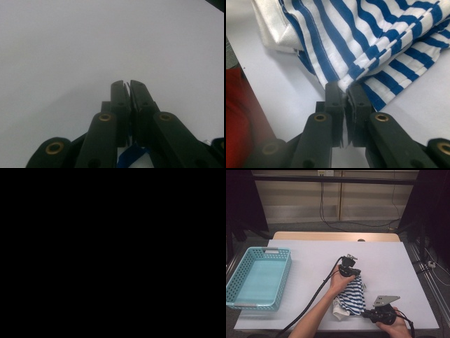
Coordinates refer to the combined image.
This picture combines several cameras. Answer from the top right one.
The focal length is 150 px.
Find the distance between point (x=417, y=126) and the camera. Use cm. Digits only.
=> 11.6
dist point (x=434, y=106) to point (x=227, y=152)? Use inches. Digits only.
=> 8.1
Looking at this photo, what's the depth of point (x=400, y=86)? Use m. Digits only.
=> 0.129
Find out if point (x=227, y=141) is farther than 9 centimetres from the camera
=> yes
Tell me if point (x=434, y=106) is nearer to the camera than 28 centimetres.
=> yes
